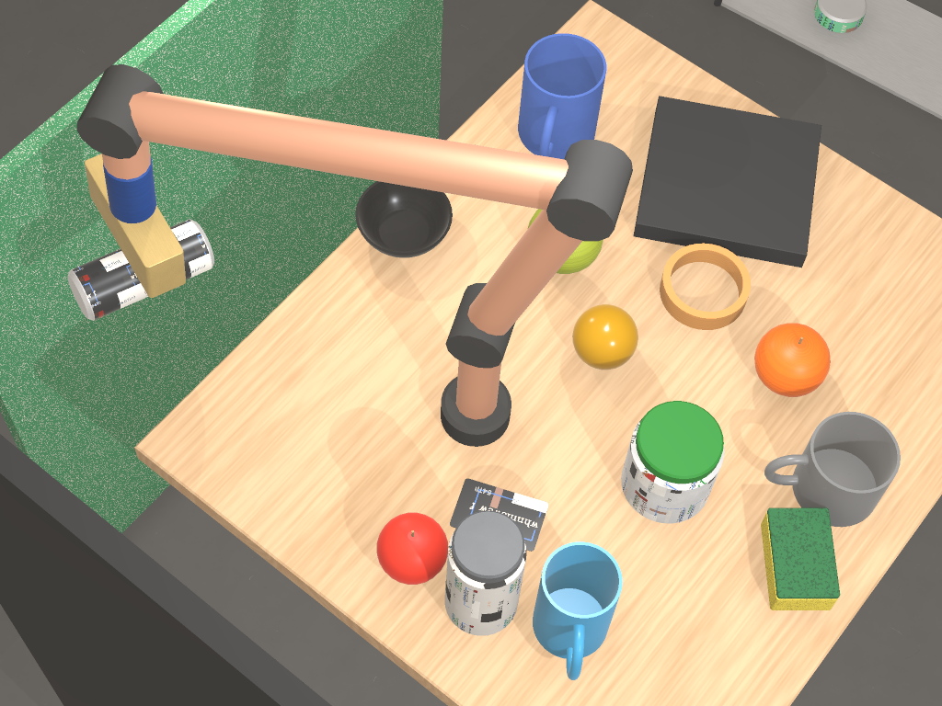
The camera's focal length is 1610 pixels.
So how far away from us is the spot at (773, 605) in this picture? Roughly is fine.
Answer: 1.5 metres
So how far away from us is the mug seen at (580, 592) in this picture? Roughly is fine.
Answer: 1.5 metres
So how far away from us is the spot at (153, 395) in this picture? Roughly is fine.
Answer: 2.1 metres
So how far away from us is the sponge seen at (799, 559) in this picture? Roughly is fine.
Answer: 1.5 metres
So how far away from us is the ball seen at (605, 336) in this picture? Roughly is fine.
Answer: 1.6 metres
